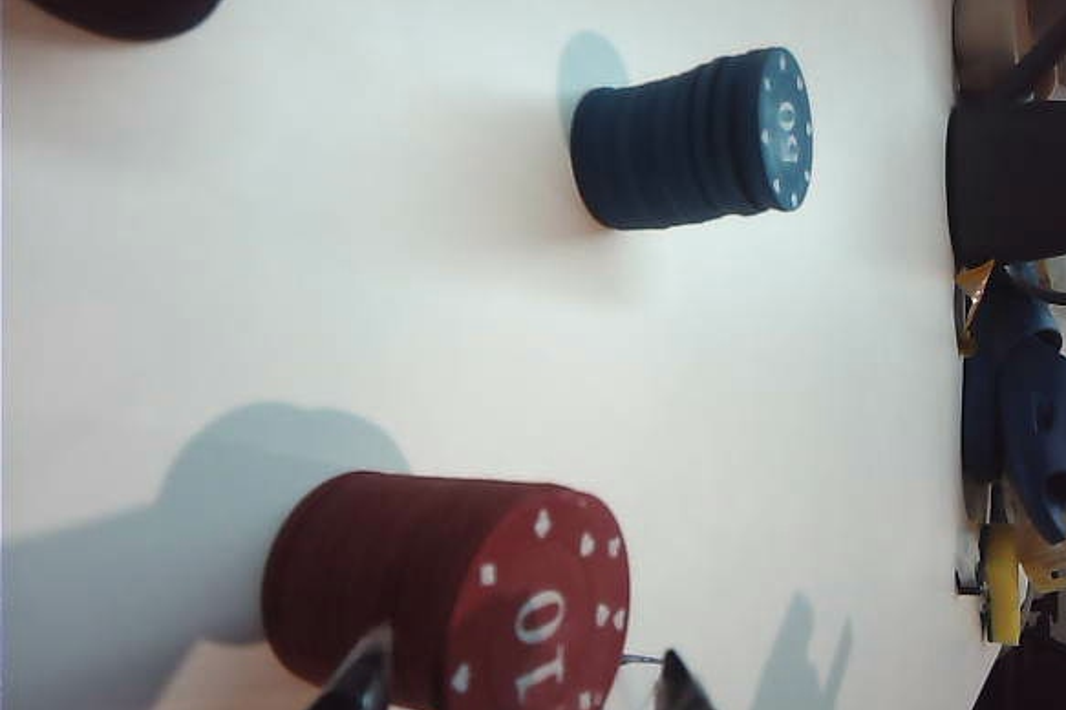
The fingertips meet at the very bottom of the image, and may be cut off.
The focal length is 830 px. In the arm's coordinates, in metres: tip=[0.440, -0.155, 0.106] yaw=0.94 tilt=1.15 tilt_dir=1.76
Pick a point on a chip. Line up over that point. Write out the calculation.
Chip: at (534, 628)
Spot straight below the gripper: (441, 671)
Gap right in the image ~ 0.018 m
Gap up in the image ~ 0.004 m
Image right, in the arm's axes = (cos(yaw), sin(yaw)) = (cos(0.94), sin(0.94)) = (0.590, 0.808)
Image up, in the arm's axes = (-sin(yaw), cos(yaw)) = (-0.808, 0.590)
Move = gap right * image right + gap up * image up = 0.018 * (0.590, 0.808) + 0.004 * (-0.808, 0.590) = (0.007, 0.017) m
Target = tip + move = (0.440, -0.155) + (0.007, 0.017) = (0.447, -0.138) m
Distance to move = sqrt(0.007**2 + 0.017**2) = 0.018 m
Lined up before moving (within 0.02 m)? 0.018 < 0.02, so yes
